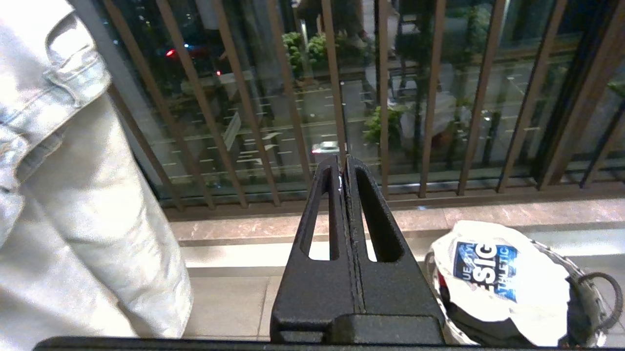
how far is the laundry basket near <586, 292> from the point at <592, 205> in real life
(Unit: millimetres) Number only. 386
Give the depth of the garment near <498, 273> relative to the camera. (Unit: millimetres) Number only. 753
